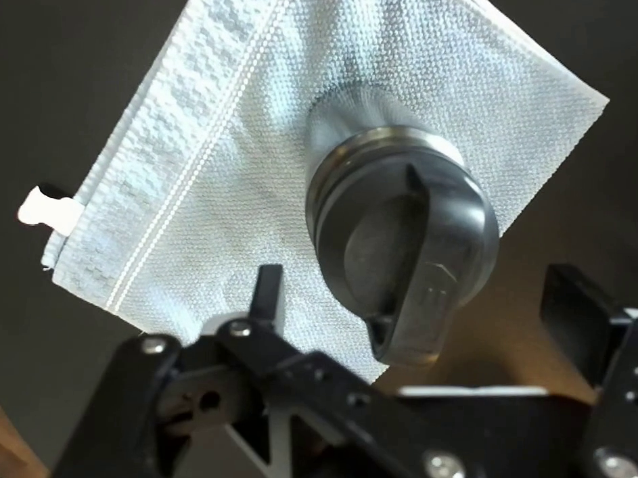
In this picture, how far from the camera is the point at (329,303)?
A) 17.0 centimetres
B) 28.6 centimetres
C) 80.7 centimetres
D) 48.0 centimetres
D
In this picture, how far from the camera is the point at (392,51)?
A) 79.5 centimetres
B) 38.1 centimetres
B
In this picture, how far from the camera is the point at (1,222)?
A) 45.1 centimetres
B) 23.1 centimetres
A
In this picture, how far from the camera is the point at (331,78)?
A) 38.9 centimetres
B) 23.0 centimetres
A
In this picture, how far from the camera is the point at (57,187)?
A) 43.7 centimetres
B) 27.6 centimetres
A
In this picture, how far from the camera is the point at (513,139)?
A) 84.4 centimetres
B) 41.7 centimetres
B
